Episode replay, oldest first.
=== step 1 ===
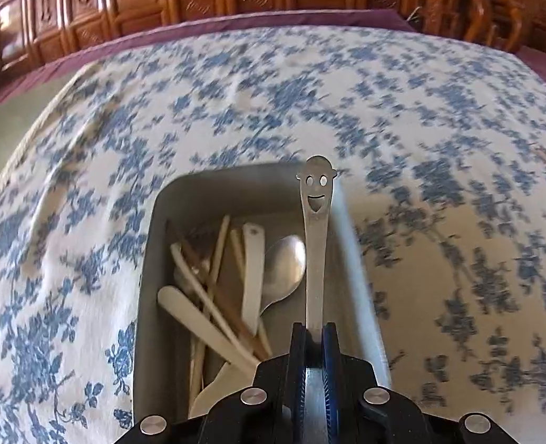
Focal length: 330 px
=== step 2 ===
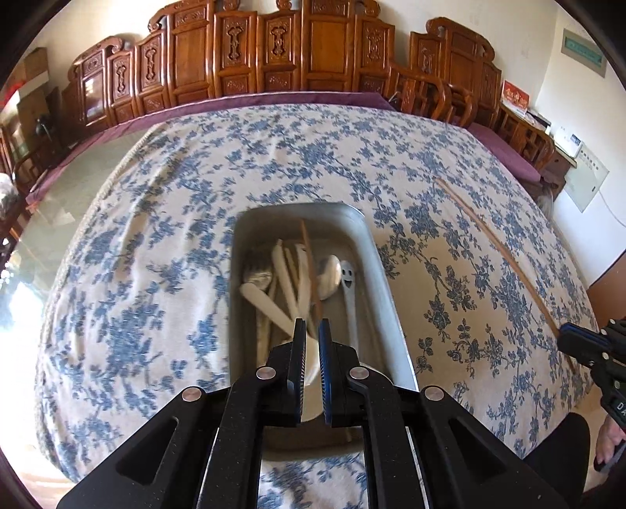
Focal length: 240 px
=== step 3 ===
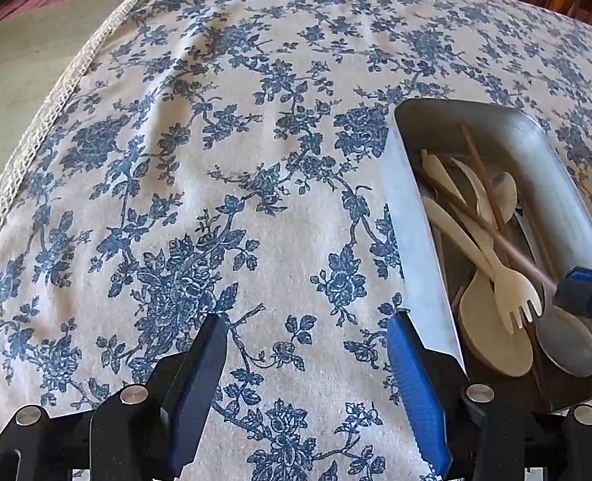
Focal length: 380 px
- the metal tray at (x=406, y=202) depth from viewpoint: 209 mm
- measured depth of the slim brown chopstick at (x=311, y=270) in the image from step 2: 219 mm
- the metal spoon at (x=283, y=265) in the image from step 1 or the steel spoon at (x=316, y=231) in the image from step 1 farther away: The metal spoon
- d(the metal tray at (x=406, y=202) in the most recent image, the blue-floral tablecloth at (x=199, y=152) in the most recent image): 162 mm
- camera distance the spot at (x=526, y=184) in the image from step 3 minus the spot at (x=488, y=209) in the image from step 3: 34 mm
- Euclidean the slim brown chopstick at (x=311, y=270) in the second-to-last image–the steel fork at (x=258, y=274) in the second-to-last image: 53 mm
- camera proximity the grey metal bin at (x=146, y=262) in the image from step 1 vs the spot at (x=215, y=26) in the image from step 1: The grey metal bin at (x=146, y=262) in the image from step 1
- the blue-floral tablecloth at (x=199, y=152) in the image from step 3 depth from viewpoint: 280 mm
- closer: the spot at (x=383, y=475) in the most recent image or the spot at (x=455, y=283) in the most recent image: The spot at (x=383, y=475) in the most recent image
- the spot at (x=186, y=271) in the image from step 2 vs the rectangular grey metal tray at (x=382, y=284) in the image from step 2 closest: The rectangular grey metal tray at (x=382, y=284) in the image from step 2
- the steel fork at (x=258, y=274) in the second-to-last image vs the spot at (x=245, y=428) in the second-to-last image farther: The steel fork at (x=258, y=274) in the second-to-last image
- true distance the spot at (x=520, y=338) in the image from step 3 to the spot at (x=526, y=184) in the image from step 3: 142 mm
